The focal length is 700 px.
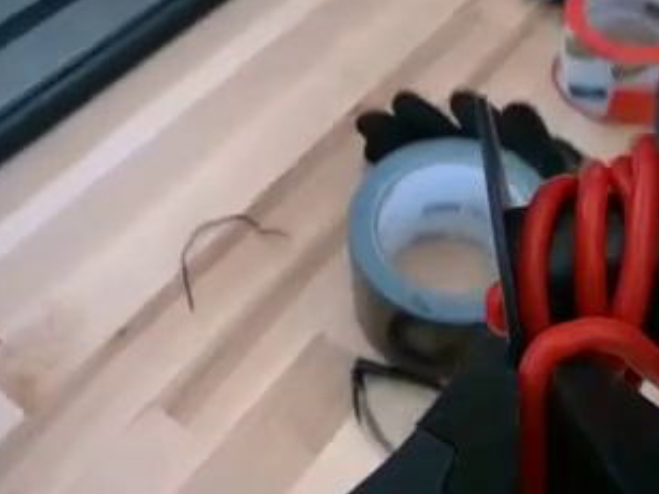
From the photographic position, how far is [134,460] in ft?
1.18

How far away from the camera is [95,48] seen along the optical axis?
493 mm

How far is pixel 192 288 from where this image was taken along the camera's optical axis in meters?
0.41

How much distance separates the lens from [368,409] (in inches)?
14.32

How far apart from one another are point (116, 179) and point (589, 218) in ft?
1.27

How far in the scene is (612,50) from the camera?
41.1 cm

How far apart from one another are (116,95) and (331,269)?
0.655 feet

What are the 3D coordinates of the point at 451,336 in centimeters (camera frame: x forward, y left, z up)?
(31.9, -5.8, -4.2)

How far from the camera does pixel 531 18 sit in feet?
1.68

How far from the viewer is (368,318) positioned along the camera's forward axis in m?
0.35

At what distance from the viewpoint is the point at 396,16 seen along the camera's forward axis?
0.52 m

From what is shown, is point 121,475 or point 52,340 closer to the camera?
point 121,475

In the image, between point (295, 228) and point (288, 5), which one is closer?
point (295, 228)

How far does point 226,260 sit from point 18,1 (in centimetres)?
164.8

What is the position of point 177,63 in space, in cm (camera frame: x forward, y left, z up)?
(50.4, 10.3, 12.7)

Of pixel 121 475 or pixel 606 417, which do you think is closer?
pixel 606 417

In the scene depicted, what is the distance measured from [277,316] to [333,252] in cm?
5.1

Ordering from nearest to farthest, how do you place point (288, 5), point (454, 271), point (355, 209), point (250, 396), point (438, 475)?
point (438, 475)
point (355, 209)
point (250, 396)
point (454, 271)
point (288, 5)

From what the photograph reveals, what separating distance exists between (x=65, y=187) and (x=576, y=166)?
314 mm

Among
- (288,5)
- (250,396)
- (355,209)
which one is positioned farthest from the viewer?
(288,5)

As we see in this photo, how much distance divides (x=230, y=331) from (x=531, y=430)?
319 millimetres

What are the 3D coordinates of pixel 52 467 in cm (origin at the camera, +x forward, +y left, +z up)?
(36.2, 13.3, -10.7)

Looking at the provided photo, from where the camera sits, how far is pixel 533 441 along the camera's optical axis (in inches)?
3.32
